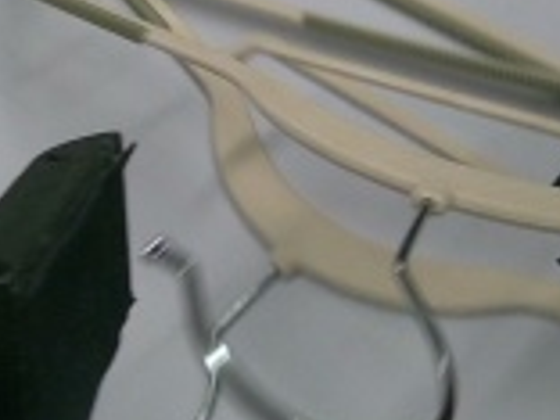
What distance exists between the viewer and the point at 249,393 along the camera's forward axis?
0.221m

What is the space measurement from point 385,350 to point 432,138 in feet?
0.262

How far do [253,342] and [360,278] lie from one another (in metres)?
0.037

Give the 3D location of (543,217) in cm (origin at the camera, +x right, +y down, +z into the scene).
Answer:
(7.4, 0.2, 21.9)

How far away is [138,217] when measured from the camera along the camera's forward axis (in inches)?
10.07

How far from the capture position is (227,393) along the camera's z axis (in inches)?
8.72

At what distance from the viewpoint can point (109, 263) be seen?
94mm

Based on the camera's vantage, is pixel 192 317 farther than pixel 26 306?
Yes

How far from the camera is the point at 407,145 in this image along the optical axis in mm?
268

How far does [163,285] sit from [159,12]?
122mm

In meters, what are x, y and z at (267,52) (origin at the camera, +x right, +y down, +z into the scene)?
(-0.005, -0.061, 0.295)

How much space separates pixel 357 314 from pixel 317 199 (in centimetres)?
4.3

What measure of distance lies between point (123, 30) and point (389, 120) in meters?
0.111

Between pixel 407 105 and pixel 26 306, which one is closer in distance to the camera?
pixel 26 306

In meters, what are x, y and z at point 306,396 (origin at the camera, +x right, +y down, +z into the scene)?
(0.007, 0.051, 0.220)

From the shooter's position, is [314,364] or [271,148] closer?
[314,364]

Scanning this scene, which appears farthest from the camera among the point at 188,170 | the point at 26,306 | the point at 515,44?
the point at 515,44

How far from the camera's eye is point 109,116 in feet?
0.919

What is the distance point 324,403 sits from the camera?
0.718 feet

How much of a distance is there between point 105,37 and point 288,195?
10.6 centimetres

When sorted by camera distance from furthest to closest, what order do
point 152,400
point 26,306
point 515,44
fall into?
point 515,44 > point 152,400 > point 26,306

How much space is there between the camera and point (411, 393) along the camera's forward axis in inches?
8.64

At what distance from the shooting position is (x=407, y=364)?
224mm
